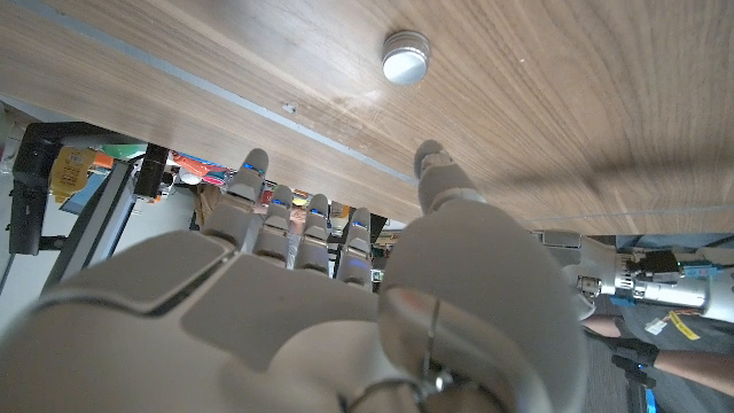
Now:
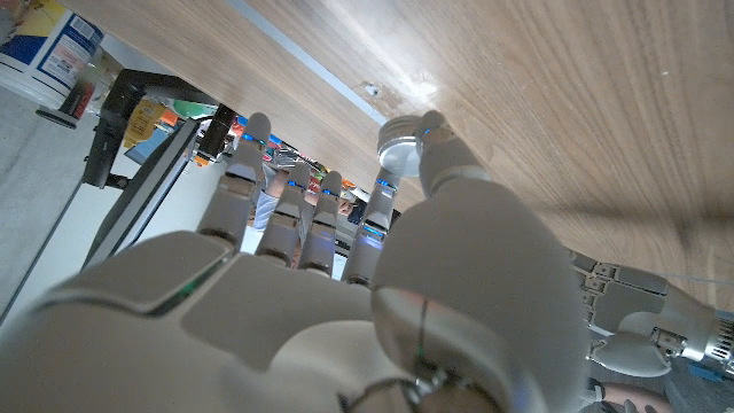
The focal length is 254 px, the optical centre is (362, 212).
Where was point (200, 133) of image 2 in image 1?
[135, 174]
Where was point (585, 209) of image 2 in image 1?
[511, 176]
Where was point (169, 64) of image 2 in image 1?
[78, 114]
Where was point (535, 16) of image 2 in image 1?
[403, 29]
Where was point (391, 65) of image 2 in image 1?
[299, 85]
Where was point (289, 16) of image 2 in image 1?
[184, 55]
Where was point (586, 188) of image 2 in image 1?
[504, 160]
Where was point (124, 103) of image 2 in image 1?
[39, 161]
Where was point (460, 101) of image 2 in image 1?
[372, 106]
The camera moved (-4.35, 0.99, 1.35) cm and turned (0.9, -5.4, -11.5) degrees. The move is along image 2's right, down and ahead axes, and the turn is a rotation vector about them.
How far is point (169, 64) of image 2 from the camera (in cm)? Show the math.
Same point in image 1: (78, 114)
Lens distortion: small, but non-square pixels can throw off triangulation
Estimated depth ~ 39.4 cm
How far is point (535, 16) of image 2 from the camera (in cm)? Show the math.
Same point in image 1: (403, 29)
Lens distortion: small, but non-square pixels can throw off triangulation
Estimated depth ~ 16.8 cm
